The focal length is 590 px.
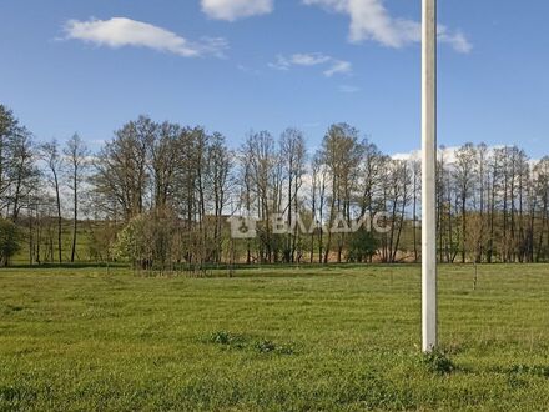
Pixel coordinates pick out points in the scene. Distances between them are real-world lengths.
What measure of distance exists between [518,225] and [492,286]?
178 ft

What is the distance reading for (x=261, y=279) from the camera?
31.1m

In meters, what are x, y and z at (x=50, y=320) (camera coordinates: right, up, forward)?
(-4.98, -2.55, 13.55)

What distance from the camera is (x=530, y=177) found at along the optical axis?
75579mm

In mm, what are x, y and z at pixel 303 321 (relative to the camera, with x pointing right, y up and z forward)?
(667, -2607, 13344)

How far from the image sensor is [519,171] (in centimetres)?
7519

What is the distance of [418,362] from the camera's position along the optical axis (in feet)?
23.8

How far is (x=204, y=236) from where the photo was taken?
36.8 meters

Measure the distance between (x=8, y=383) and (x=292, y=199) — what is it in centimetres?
6212

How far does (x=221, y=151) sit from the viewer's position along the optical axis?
215ft

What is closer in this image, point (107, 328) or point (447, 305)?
point (107, 328)

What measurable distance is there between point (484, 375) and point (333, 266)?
147 feet

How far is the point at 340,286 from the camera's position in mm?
24856

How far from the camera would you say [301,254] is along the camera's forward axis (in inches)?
2606

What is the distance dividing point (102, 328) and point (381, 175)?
5788cm

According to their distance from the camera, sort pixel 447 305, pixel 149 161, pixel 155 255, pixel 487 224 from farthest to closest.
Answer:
pixel 487 224
pixel 149 161
pixel 155 255
pixel 447 305

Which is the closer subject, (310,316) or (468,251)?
(310,316)

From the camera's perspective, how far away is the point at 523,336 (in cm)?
1055

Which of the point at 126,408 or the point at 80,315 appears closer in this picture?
the point at 126,408

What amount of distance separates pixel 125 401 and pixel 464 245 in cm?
6234

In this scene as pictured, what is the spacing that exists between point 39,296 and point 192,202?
43.0 metres

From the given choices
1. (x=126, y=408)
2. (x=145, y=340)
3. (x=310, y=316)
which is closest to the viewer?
(x=126, y=408)

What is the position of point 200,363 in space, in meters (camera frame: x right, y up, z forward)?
(-0.98, -2.10, 7.96)
